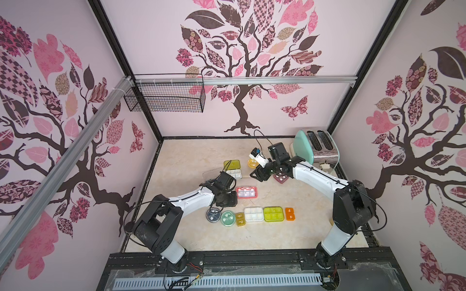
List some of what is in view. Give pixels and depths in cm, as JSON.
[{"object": "yellow small pillbox", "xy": [241, 220], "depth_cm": 84.5}, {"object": "orange two-cell pillbox", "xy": [290, 215], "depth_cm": 86.4}, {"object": "white square pillbox", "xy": [253, 214], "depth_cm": 87.9}, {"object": "green round pillbox", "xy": [228, 217], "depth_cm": 86.4}, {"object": "lime green square pillbox", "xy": [271, 214], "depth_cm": 88.1}, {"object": "aluminium rail bar", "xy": [349, 80], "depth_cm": 94.7}]
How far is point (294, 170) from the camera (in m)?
0.633
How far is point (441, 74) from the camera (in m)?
0.583
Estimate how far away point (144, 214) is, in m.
0.468
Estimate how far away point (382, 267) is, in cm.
73.9
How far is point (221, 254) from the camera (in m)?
0.781
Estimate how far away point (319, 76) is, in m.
0.959
